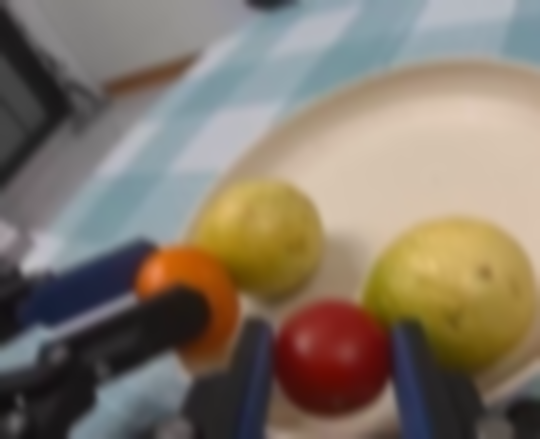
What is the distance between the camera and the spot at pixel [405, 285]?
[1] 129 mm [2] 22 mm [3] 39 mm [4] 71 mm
[1]

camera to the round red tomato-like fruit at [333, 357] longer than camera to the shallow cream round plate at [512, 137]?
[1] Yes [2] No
[2]

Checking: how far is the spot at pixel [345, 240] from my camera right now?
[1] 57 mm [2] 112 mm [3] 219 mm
[3]

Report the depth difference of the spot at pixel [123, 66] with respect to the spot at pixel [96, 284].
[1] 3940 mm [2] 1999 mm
[2]

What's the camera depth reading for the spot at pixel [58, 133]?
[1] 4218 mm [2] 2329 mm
[2]

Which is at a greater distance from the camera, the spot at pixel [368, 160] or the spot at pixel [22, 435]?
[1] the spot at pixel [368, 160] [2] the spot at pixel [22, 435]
[1]

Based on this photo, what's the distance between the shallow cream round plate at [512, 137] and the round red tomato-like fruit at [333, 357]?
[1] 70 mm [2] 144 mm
[2]

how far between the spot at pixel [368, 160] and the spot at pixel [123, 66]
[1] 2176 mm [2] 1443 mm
[1]

